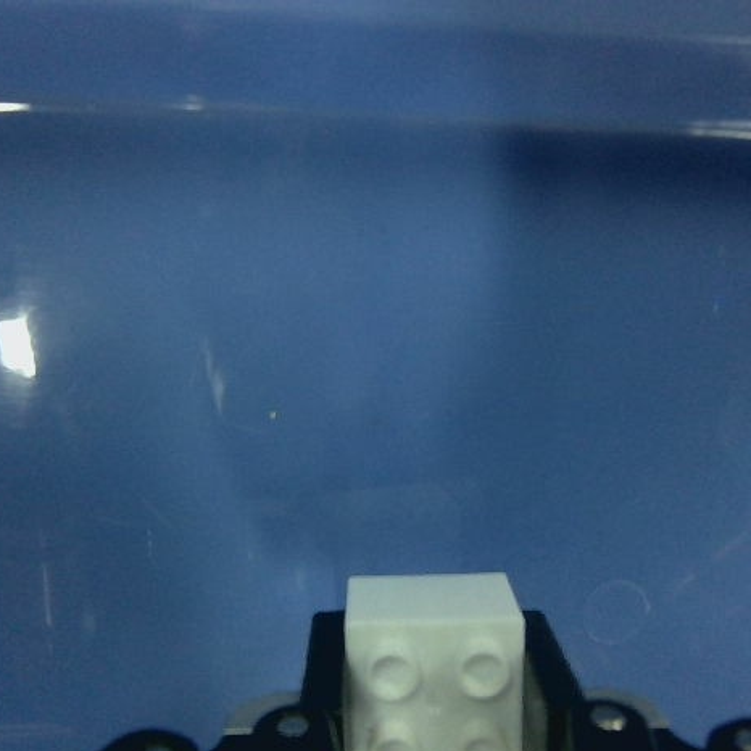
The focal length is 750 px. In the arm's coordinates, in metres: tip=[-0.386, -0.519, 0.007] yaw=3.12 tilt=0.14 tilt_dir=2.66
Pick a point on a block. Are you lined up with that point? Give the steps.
Block: at (434, 640)
Where the gripper would land: (426, 657)
Offset right in the image: about -0.003 m
Offset up in the image: about 0.017 m
Image right, in the arm's axes = (cos(yaw), sin(yaw)) = (cos(3.12), sin(3.12)) = (-1.000, 0.022)
Image up, in the arm's axes = (-sin(yaw), cos(yaw)) = (-0.022, -1.000)
Move = offset right * image right + offset up * image up = -0.003 * (-1.000, 0.022) + 0.017 * (-0.022, -1.000) = (0.003, -0.017) m
Target = tip + move = (-0.386, -0.519) + (0.003, -0.017) = (-0.383, -0.536) m
Length of the move = sqrt(0.003^2 + (-0.017)^2) = 0.017 m
Lined up (within 0.02 m)? 0.017 < 0.02, so yes
